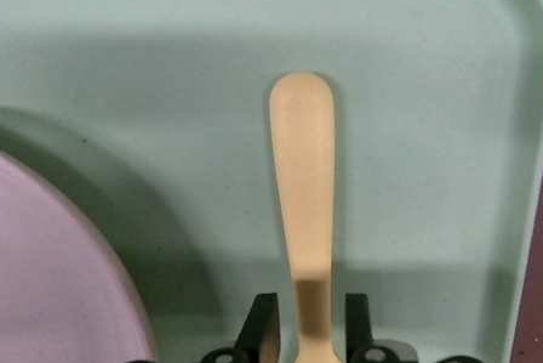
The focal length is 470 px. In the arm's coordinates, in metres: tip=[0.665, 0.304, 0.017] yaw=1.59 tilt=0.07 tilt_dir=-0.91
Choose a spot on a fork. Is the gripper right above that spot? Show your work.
Fork: at (299, 98)
Spot straight below the gripper: (312, 313)
Gap right in the image ≈ -0.003 m
Gap up in the image ≈ 0.077 m
Image right, in the arm's axes = (cos(yaw), sin(yaw)) = (cos(1.59), sin(1.59)) = (-0.019, 1.000)
Image up, in the arm's axes = (-sin(yaw), cos(yaw)) = (-1.000, -0.019)
Move = gap right × image right + gap up × image up = -0.003 × (-0.019, 1.000) + 0.077 × (-1.000, -0.019) = (-0.077, -0.004) m
Goal = tip + move = (0.665, 0.304) + (-0.077, -0.004) = (0.588, 0.300) m
Length of the move = √((-0.077)² + (-0.004)²) = 0.077 m
Lined up (within 0.02 m)? 0.077 ≥ 0.02, so no
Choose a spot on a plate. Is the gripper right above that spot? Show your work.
Plate: at (46, 313)
Spot straight below the gripper: (312, 313)
Gap right in the image ≈ -0.104 m
Gap up in the image ≈ -0.004 m
Image right, in the arm's axes = (cos(yaw), sin(yaw)) = (cos(1.59), sin(1.59)) = (-0.019, 1.000)
Image up, in the arm's axes = (-sin(yaw), cos(yaw)) = (-1.000, -0.019)
Move = gap right × image right + gap up × image up = -0.104 × (-0.019, 1.000) + (-0.004) × (-1.000, -0.019) = (0.006, -0.104) m
Goal = tip + move = (0.665, 0.304) + (0.006, -0.104) = (0.671, 0.200) m
Length of the move = √(0.006² + (-0.104)²) = 0.104 m
Lined up (within 0.02 m)? 0.104 ≥ 0.02, so no
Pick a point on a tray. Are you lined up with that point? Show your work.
Tray: at (123, 46)
Spot straight below the gripper: (312, 313)
Gap right in the image ≈ -0.065 m
Gap up in the image ≈ 0.095 m
Image right, in the arm's axes = (cos(yaw), sin(yaw)) = (cos(1.59), sin(1.59)) = (-0.019, 1.000)
Image up, in the arm's axes = (-sin(yaw), cos(yaw)) = (-1.000, -0.019)
Move = gap right × image right + gap up × image up = -0.065 × (-0.019, 1.000) + 0.095 × (-1.000, -0.019) = (-0.094, -0.067) m
Goal = tip + move = (0.665, 0.304) + (-0.094, -0.067) = (0.571, 0.237) m
Length of the move = √((-0.094)² + (-0.067)²) = 0.115 m
Lined up (within 0.02 m)? 0.115 ≥ 0.02, so no
